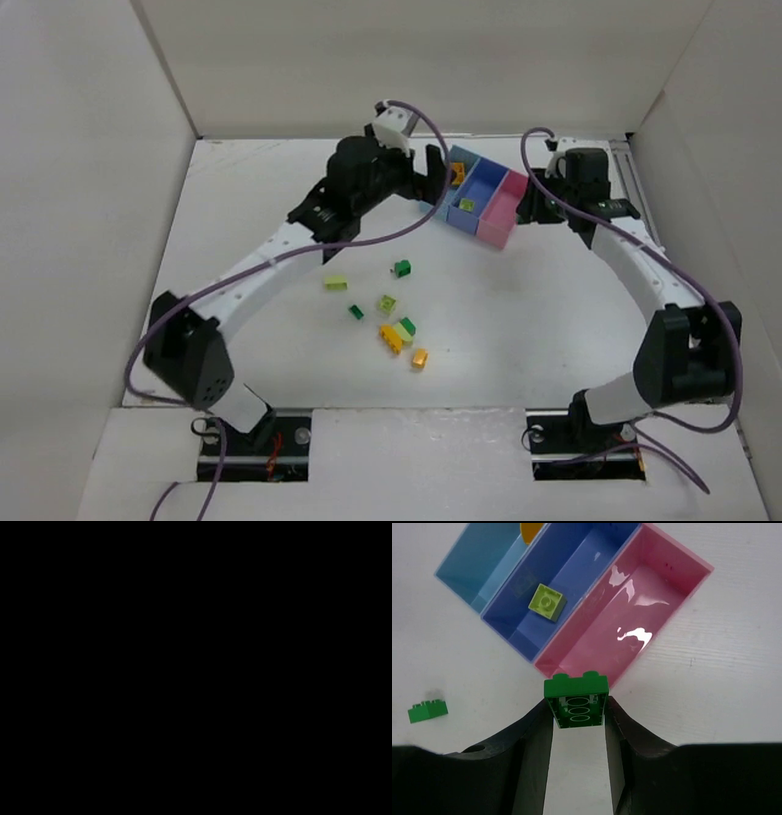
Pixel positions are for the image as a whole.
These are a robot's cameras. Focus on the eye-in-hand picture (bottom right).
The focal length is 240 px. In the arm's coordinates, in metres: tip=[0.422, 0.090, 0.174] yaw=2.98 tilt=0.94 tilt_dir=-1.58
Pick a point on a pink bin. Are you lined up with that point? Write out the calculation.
Pink bin: pixel (636, 614)
Going straight down, the gripper lands at: (579, 701)
Gap right in the image ≈ 0.034 m
Gap up in the image ≈ 0.091 m
Image right, in the arm's axes = (cos(yaw), sin(yaw)) = (cos(2.98), sin(2.98)) = (-0.987, 0.161)
Image up, in the arm's axes = (-sin(yaw), cos(yaw)) = (-0.161, -0.987)
Move = gap right · image right + gap up · image up = 0.034 · (-0.987, 0.161) + 0.091 · (-0.161, -0.987) = (-0.048, -0.084) m
Goal = tip + move = (0.422, 0.090) + (-0.048, -0.084) = (0.374, 0.006) m
Distance to move = √((-0.048)² + (-0.084)²) = 0.097 m
Lined up (within 0.02 m)? 0.097 ≥ 0.02, so no
